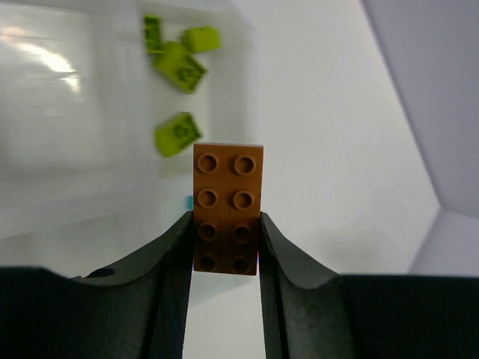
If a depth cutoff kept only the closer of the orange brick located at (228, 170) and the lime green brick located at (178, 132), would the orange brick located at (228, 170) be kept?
yes
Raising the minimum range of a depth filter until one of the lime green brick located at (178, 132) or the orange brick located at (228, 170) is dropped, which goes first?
the orange brick
